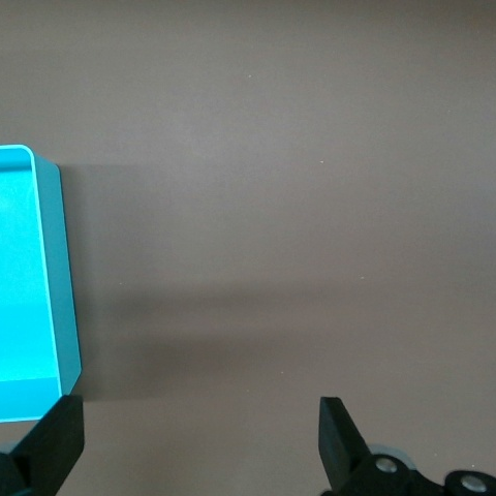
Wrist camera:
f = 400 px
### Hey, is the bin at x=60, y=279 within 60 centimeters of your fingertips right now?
yes

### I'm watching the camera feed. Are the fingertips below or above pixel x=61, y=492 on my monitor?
above

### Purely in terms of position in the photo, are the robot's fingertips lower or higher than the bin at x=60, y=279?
lower

